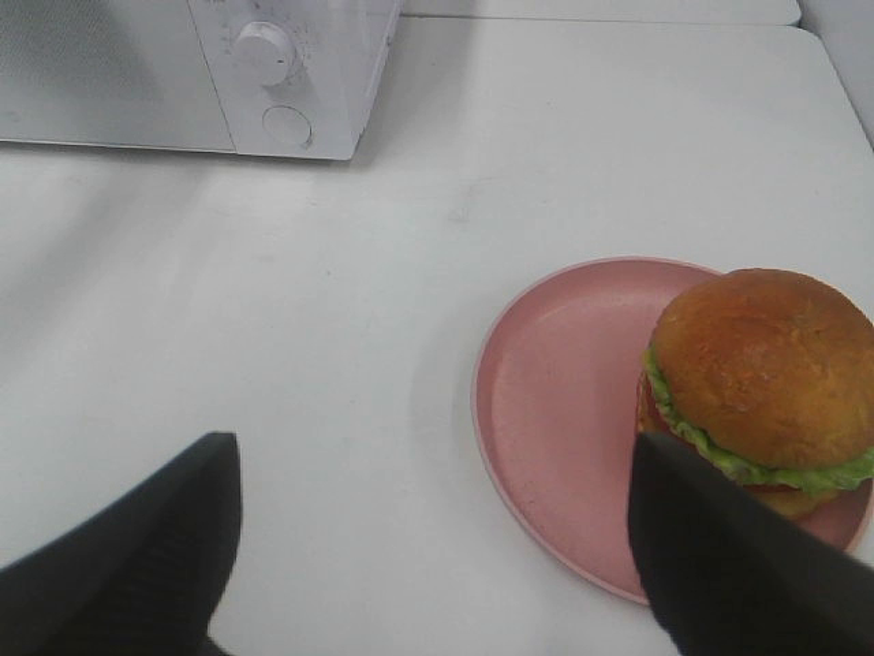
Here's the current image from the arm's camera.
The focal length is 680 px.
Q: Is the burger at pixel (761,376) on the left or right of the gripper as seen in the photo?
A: right
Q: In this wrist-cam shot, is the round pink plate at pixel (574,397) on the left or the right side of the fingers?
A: right
